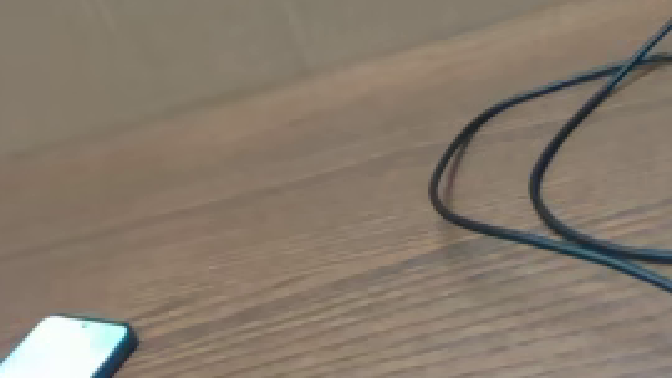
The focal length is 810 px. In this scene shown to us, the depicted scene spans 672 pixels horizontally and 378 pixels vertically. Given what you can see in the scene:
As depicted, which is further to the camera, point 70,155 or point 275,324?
point 70,155

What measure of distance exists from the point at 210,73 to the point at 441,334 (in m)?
0.374

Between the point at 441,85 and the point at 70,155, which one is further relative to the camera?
the point at 70,155

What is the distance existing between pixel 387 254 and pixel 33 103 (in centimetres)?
42.2

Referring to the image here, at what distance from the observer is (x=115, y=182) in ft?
2.022

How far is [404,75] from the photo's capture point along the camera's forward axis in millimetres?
588

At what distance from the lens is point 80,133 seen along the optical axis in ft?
2.363

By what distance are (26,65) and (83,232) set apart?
0.202m

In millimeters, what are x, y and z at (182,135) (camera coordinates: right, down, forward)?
(-120, -43, 640)

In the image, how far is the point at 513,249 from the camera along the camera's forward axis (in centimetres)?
39.2

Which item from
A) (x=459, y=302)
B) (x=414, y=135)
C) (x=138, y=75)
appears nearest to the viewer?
(x=459, y=302)

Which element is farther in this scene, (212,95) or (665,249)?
(212,95)

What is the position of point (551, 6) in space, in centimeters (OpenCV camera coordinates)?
(16.3, -13.8, 59.3)

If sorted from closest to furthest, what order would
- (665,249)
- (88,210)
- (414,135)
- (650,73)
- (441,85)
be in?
(665,249), (650,73), (414,135), (441,85), (88,210)

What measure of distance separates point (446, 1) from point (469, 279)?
0.940 feet

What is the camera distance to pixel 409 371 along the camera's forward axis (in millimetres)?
354

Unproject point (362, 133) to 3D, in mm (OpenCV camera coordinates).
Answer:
(18, -38, 539)

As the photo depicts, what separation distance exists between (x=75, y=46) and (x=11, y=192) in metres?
0.130

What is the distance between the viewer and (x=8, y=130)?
2.394 feet

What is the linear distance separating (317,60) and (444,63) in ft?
0.382

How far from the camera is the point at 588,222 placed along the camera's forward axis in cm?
38.7

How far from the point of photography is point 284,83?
653 mm

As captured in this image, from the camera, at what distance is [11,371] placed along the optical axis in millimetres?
448
